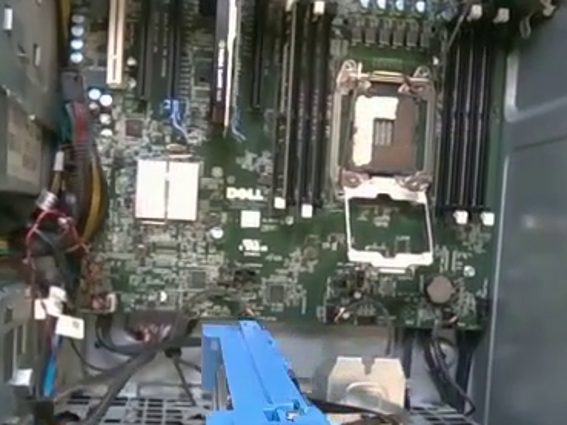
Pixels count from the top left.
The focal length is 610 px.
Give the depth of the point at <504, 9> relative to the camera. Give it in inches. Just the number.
18.6
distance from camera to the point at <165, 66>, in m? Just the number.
0.445
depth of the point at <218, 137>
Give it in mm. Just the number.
452
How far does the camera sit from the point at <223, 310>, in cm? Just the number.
44.8
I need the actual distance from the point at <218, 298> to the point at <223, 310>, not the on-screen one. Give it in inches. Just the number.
0.4
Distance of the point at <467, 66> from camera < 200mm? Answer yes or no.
no
